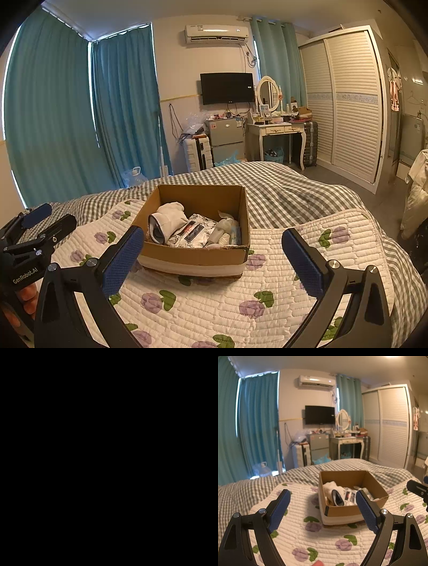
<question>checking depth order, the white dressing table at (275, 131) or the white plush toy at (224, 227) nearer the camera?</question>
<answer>The white plush toy.</answer>
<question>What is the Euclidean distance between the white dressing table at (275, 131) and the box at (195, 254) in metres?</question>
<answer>Roughly 1.98 m.</answer>
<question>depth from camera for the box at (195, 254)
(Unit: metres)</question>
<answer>Roughly 0.24 m.</answer>
